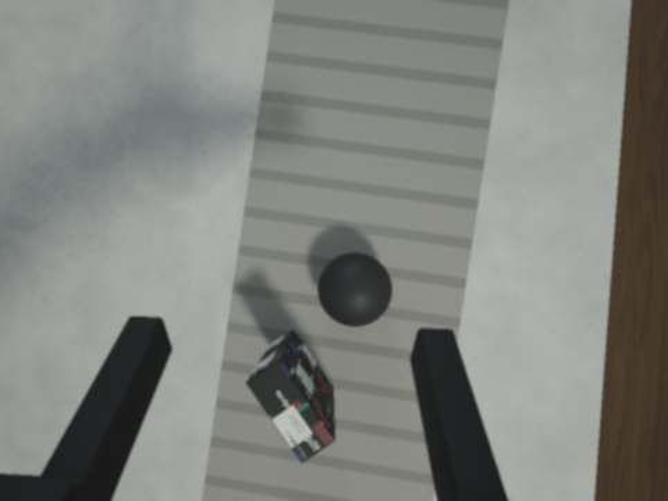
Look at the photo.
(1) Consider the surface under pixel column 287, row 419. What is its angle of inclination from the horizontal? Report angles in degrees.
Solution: 0°
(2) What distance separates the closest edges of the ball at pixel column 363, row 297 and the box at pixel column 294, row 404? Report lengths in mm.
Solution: 39 millimeters
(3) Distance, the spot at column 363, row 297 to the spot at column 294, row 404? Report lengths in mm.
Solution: 98 millimeters
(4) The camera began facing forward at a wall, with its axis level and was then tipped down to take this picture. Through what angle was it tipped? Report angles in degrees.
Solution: 89°
